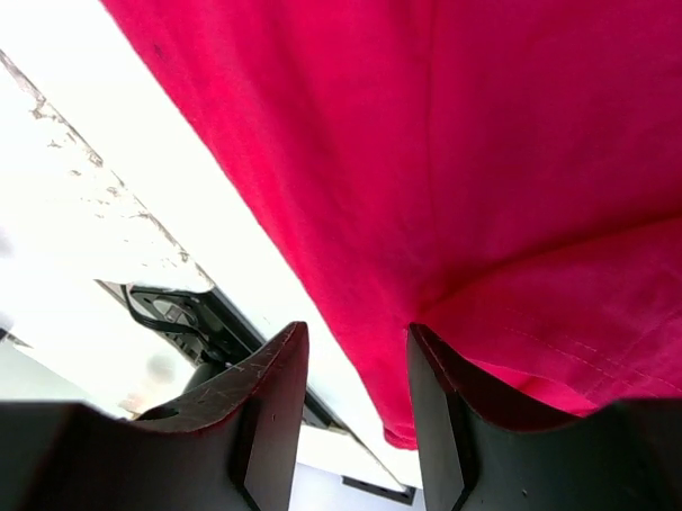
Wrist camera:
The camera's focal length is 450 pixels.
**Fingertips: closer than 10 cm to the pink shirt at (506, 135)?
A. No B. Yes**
B

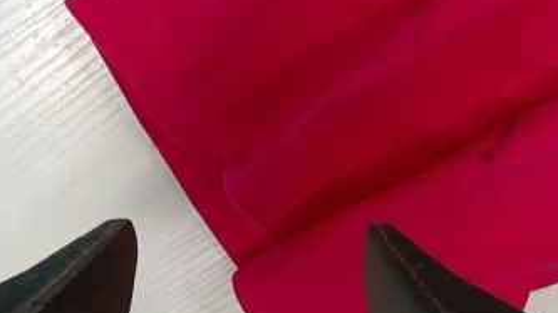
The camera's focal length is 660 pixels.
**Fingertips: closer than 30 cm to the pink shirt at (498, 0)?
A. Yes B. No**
A

